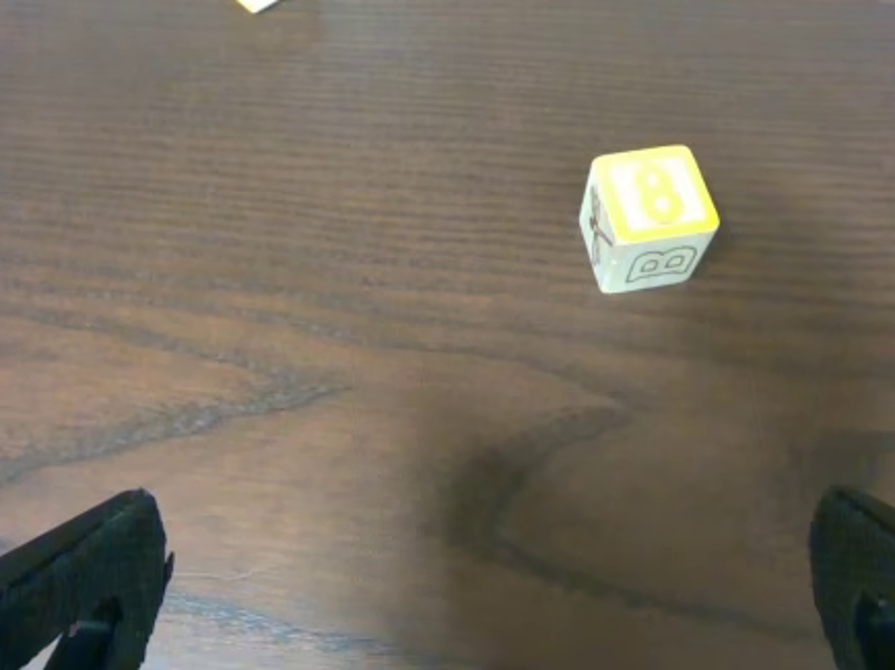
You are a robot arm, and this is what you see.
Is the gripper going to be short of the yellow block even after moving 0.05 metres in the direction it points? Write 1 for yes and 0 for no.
1

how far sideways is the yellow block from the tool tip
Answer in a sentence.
The horizontal offset in the image from the tool tip to the yellow block is 0.047 metres to the right.

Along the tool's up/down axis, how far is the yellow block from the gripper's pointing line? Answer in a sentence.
The vertical component of the yellow block's offset from the gripper axis, in the wrist image, is 0.014 metres up.

